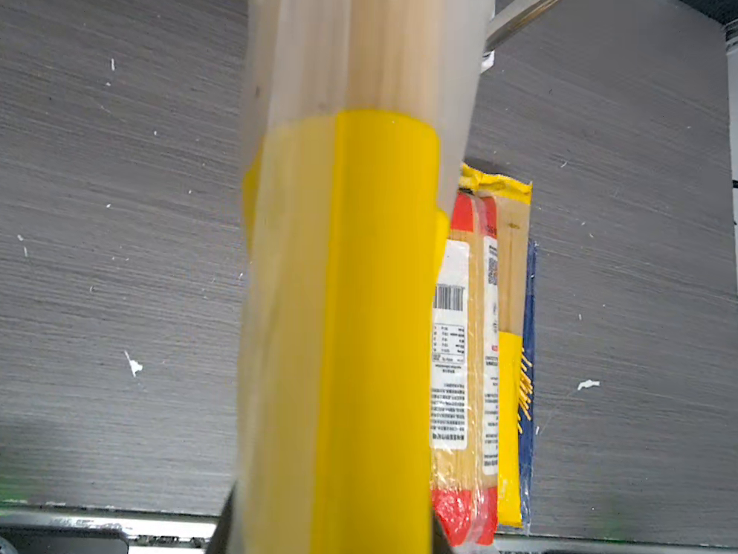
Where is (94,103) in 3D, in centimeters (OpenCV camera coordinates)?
(-23.9, -14.1, 39.9)

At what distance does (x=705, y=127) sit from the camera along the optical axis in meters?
0.818

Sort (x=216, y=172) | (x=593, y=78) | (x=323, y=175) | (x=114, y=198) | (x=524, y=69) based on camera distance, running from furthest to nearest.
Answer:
(x=593, y=78), (x=524, y=69), (x=216, y=172), (x=114, y=198), (x=323, y=175)

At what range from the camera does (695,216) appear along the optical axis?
77.6 cm

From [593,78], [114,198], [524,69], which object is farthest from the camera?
[593,78]

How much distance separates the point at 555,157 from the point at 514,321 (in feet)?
0.808

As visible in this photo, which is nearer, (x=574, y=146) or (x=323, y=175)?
(x=323, y=175)

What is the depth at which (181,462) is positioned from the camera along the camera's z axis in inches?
16.32

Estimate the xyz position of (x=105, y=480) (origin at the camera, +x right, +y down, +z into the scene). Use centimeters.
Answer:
(-20.5, 14.6, 38.7)

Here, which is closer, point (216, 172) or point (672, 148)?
point (216, 172)

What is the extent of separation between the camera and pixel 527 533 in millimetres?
572

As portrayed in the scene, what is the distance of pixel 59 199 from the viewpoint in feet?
1.253

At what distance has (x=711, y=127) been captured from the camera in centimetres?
82.6

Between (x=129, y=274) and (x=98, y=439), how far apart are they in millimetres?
122

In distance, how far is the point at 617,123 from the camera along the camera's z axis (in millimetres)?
720

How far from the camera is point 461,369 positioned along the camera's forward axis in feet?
1.472

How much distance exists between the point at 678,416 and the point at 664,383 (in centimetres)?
4.1

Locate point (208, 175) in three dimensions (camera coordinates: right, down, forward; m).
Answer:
(-0.149, -0.088, 0.442)

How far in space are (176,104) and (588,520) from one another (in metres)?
0.605

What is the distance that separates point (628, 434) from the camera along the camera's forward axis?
66.0 centimetres

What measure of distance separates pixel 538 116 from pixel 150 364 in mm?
534

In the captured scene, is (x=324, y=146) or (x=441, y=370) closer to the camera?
(x=324, y=146)

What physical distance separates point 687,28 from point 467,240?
654mm
